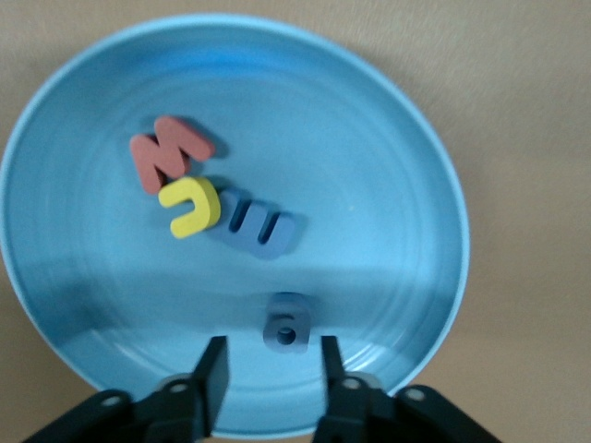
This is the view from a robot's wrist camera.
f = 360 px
| lateral correction for the blue plate at (317, 136) | right |
| depth reading for the blue plate at (317, 136) (centimetres) | 14.7 |
